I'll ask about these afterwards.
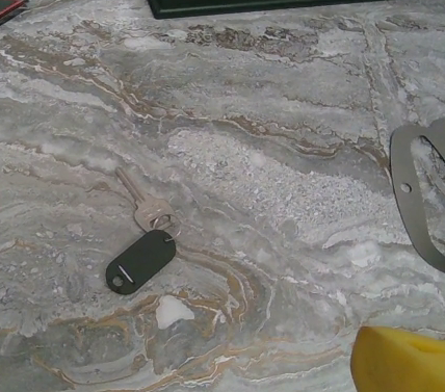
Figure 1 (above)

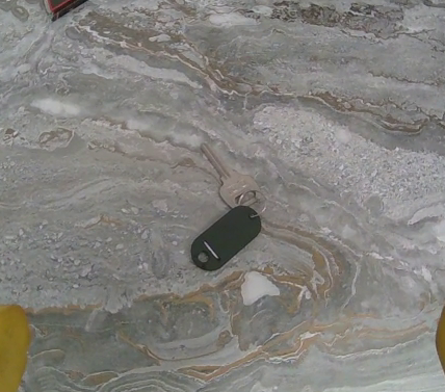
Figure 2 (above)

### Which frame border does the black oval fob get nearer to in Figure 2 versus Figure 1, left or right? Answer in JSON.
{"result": "right"}

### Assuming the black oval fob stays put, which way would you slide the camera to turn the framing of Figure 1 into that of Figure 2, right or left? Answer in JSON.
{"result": "left"}

